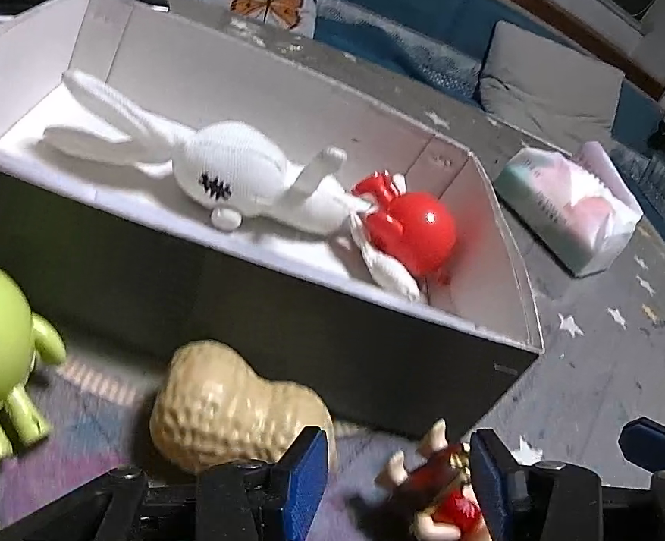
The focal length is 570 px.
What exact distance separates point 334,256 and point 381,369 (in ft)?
0.368

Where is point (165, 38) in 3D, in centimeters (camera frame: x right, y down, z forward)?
(-10.6, -14.4, 32.0)

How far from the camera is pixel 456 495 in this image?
0.612ft

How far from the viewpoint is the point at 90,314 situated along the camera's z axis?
20.6cm

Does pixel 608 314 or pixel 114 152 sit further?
pixel 608 314

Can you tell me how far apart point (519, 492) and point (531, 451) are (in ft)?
0.648

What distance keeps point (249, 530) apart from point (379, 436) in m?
0.174

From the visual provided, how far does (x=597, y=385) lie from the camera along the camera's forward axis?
0.356 meters

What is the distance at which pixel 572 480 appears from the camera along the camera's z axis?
0.310 ft

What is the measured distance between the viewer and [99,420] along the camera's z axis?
0.194m

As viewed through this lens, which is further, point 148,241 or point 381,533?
point 381,533

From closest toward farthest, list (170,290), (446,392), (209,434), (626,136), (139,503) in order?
(139,503) → (209,434) → (170,290) → (446,392) → (626,136)

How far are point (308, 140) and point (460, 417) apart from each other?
0.671 ft

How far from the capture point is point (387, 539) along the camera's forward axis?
20.9 centimetres

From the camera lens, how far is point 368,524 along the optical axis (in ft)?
0.691

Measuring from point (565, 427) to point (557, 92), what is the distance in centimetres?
190.9

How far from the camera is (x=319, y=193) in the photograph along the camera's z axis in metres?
0.302

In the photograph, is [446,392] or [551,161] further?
[551,161]

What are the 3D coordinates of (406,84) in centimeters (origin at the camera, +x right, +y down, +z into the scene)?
(8.4, -22.1, 64.1)

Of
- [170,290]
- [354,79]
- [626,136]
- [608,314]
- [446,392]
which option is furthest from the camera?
[626,136]

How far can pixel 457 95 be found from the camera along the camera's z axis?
1.896 meters

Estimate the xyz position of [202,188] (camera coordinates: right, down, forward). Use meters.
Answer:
(-0.066, -0.041, 0.278)

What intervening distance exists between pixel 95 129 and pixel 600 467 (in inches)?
14.25
